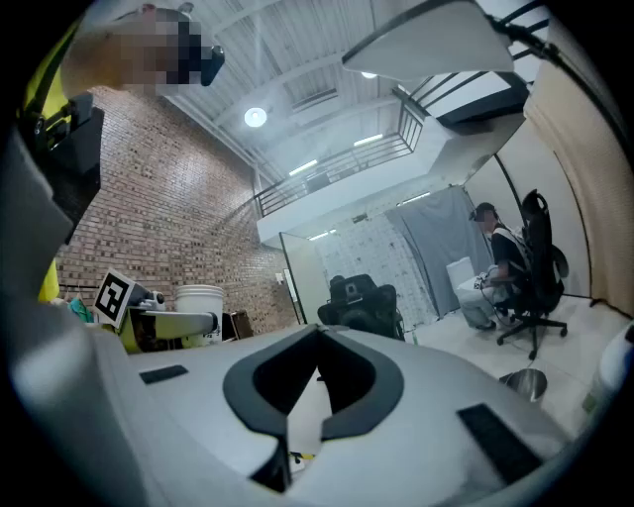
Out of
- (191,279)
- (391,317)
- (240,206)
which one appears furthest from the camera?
(240,206)

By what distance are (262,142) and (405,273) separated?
5383 millimetres

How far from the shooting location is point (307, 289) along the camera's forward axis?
168.8cm

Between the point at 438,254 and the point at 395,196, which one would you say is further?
the point at 395,196

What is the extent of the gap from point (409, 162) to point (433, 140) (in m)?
0.808

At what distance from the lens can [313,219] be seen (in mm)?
3239

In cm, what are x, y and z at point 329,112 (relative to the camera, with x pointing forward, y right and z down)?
(373.6, 35.4, -441.4)

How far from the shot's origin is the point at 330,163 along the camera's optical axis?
3447mm

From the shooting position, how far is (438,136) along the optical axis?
5.816ft

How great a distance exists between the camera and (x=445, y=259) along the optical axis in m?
1.743

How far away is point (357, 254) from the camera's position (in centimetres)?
218.7

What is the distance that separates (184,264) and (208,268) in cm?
47.2

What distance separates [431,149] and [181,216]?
4924mm

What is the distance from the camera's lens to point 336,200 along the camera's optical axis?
3069mm

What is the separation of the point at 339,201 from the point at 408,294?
2190mm

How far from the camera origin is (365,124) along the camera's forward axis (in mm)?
4344

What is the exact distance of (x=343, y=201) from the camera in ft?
9.921

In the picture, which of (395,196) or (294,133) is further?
(294,133)

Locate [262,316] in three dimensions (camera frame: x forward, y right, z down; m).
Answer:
(3.286, -1.339, 1.555)

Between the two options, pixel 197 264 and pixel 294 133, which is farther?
pixel 294 133

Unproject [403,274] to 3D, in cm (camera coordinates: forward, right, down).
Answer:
(192.9, 120.2, 33.2)

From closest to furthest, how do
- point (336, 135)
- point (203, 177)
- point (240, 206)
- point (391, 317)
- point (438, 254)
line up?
point (391, 317), point (438, 254), point (203, 177), point (240, 206), point (336, 135)

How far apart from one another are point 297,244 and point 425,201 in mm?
1998
